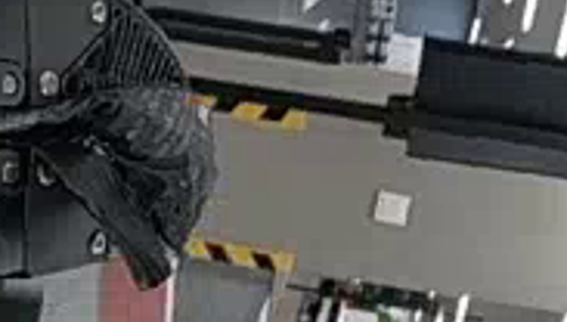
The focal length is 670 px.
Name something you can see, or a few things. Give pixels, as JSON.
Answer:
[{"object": "black packet", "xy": [147, 156]}]

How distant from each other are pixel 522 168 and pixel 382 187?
0.819 meters

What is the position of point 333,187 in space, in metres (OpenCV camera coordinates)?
(0.197, 0.100, 2.575)

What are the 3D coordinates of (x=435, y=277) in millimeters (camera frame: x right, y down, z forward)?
(605, 462, 2622)

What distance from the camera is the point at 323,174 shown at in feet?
8.420

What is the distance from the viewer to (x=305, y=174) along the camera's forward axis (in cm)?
258.0

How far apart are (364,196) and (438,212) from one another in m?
0.291

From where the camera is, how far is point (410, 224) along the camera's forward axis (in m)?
2.567

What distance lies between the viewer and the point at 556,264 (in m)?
2.506

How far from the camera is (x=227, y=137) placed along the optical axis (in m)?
2.588

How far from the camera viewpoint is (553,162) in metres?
1.706

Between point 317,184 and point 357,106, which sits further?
point 317,184

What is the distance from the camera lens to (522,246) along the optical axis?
250.8 centimetres

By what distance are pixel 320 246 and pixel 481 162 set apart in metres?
1.025

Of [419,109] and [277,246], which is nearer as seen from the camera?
[419,109]

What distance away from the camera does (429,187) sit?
2502mm

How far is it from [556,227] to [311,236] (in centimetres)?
94.8
